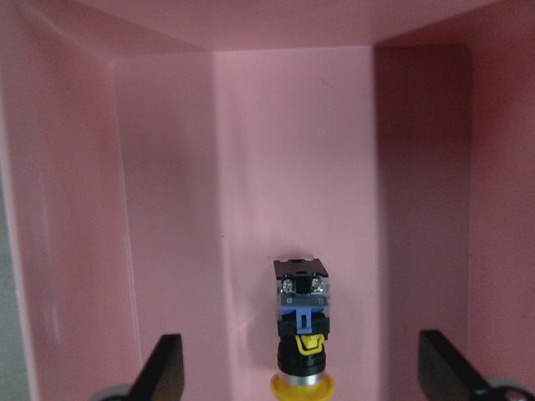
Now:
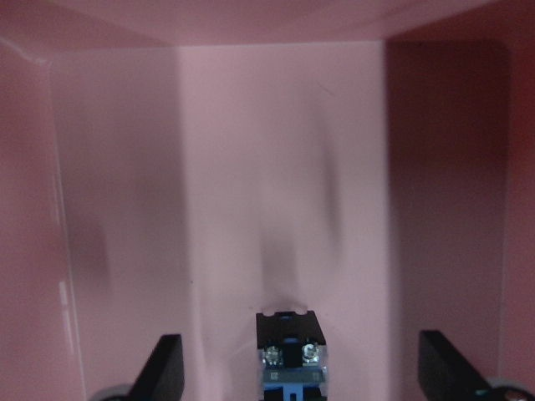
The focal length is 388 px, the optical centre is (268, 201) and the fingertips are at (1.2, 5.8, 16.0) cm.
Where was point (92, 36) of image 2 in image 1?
[149, 45]
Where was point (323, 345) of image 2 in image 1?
[326, 277]
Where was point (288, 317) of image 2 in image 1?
[299, 262]
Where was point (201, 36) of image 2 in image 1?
[230, 44]
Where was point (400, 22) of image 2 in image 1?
[386, 30]
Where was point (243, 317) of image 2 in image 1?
[263, 264]
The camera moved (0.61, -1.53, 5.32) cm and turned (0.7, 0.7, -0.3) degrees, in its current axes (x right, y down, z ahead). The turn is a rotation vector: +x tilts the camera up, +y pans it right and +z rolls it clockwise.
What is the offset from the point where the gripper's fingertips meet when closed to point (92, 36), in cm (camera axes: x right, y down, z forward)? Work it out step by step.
Match in image 1: (149, 45)
Lens distortion: small
Without the rotation = (149, 45) rotated by (-0.7, -0.7, 0.3) degrees = (145, 49)
Parallax in x = 145 - 92 = 53 px
Pixels from centre = 145 - 268 = -123 px
Depth = (focal length × move right - pixels from centre × move ahead) / parallax = (388 × 0.61 - (-123) × 5.32) / 53 = (236.68 - (-654.36)) / 53 = 891.04 / 53 = 16.8 cm
Right of the camera = (x - centre x) × depth / focal length = (92 - 268) × 16.8 / 388 = -7.6 cm
Down from the camera = (y - centre y) × depth / focal length = (36 - 201) × 16.8 / 388 = -7.1 cm
Offset = (right, down, depth) - fingertips = (-7.6, -7.1, 16.8) - (1.2, 5.8, 16.0) = (-8.8, -12.9, 0.8) cm
Would the fingertips close on that exact spot? no
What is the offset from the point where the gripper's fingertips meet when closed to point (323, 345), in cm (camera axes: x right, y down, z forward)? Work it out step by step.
Match in image 1: (326, 277)
Lens distortion: small
Without the rotation = (326, 277) rotated by (-0.7, -0.7, 0.3) degrees = (321, 282)
Parallax in y = 282 - 345 = -63 px
Pixels from centre = 282 - 201 = 81 px
Depth = (focal length × move down - pixels from centre × move ahead) / parallax = (388 × (-1.53) - 81 × 5.32) / (-63) = (-593.64 - 430.92) / (-63) = -1024.56 / (-63) = 16.3 cm
Right of the camera = (x - centre x) × depth / focal length = (323 - 268) × 16.3 / 388 = 2.3 cm
Down from the camera = (y - centre y) × depth / focal length = (345 - 201) × 16.3 / 388 = 6.0 cm
Offset = (right, down, depth) - fingertips = (2.3, 6.0, 16.3) - (1.2, 5.8, 16.0) = (1.1, 0.2, 0.3) cm
Would the fingertips close on that exact spot? yes
